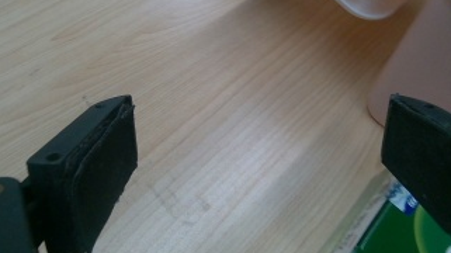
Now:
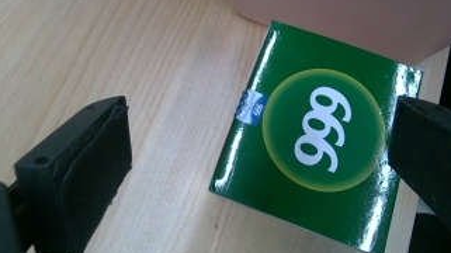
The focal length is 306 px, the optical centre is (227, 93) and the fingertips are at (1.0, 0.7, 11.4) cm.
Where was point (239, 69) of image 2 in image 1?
[358, 162]
